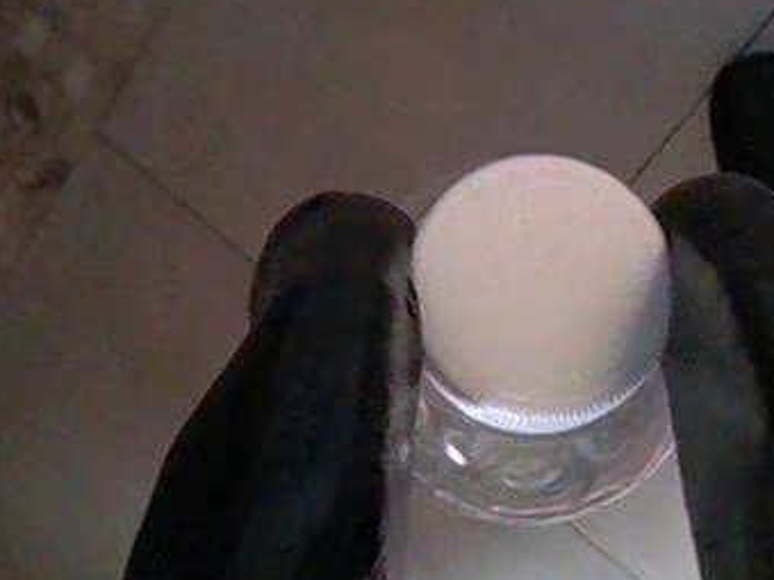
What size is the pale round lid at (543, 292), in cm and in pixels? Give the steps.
Actual size ≈ 2.7 cm
Endpoints: (522, 158), (565, 428)
Size in the image = sqrt((565 - 522)^2 + (428 - 158)^2) = 273 px
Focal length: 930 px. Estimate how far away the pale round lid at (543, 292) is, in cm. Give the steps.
Distance = focal length * actual size / size in the image = 930 * 2.7 / 273 = 9.2 cm
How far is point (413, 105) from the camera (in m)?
0.669
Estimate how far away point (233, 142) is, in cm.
71.9
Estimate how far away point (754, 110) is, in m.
0.572
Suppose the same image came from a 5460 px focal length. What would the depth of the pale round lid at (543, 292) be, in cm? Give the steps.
Distance = focal length * actual size / size in the image = 5460 * 2.7 / 273 = 54.0 cm
